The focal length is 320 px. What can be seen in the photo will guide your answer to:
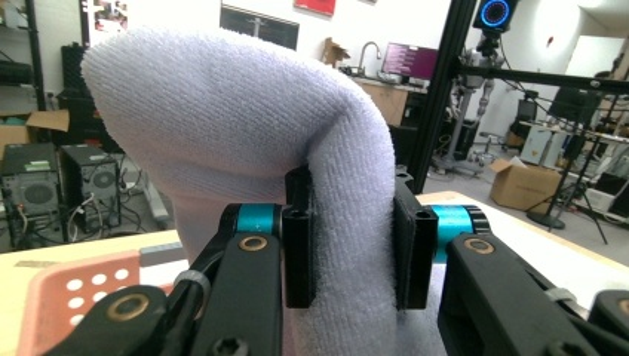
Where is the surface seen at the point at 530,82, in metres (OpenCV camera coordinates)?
(0.820, -0.364, 1.217)

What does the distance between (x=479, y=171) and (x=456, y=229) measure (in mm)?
4094

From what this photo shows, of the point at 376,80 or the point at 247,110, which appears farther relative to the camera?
the point at 376,80

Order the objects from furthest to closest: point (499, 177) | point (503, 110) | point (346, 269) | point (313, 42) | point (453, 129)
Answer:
point (503, 110) > point (453, 129) > point (313, 42) > point (499, 177) > point (346, 269)

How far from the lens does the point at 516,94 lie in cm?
487.0

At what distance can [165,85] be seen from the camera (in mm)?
84

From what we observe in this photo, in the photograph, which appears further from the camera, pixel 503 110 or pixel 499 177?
pixel 503 110

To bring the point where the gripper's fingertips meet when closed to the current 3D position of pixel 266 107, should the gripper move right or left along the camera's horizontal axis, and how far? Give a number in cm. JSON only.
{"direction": "left", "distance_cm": 2.5}

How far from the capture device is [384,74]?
4.058 meters

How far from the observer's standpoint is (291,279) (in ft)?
0.261

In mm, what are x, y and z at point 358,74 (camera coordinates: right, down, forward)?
(508, -1209, 3774)

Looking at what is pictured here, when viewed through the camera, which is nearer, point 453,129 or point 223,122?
point 223,122

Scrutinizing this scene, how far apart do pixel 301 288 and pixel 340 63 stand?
3893mm

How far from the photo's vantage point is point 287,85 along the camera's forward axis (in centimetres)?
8.7

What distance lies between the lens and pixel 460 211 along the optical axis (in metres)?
0.084

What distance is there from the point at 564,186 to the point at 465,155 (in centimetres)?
145.9

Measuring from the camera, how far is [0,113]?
215.2 centimetres

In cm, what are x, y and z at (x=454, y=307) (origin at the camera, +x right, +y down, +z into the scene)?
(3.2, 2.9, 7.2)

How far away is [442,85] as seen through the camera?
149.8cm

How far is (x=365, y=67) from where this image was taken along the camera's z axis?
3947 millimetres

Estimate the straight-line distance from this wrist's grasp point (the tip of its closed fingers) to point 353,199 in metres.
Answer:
0.030

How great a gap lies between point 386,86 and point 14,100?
10.401 ft

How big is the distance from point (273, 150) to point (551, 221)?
3084mm

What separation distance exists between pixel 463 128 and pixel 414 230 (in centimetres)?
455.1

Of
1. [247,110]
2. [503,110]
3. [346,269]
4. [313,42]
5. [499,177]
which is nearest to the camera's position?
[346,269]

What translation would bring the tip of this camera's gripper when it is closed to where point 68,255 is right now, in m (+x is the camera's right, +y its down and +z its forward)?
(-0.314, 0.089, 0.281)

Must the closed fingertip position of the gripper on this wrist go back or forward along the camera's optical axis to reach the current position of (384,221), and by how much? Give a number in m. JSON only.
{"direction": "back", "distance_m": 0.028}
